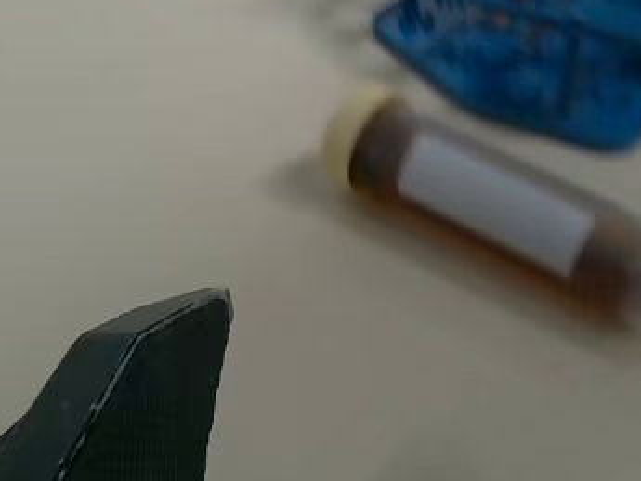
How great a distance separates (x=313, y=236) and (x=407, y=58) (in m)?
0.123

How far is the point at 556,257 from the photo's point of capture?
0.199 metres

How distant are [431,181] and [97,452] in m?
0.166

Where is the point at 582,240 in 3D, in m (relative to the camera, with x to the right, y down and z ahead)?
(0.072, 0.000, 0.195)

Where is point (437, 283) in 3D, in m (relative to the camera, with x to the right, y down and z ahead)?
(0.033, 0.012, 0.205)

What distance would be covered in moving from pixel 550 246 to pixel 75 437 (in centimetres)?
16.0

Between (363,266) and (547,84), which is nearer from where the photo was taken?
(363,266)

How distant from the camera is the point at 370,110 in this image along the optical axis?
0.766 ft

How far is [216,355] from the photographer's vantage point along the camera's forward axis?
98 mm

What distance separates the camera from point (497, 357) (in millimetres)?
184

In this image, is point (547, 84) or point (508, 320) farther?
point (547, 84)

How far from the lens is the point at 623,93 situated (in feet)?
0.900

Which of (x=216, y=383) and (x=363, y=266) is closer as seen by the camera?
(x=216, y=383)

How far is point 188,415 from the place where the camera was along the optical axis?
8.7cm

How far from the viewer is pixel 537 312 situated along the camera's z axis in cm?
19.5

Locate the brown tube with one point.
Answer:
(498, 208)

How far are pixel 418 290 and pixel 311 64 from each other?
0.144 m

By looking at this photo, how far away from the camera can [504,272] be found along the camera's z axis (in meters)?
0.207
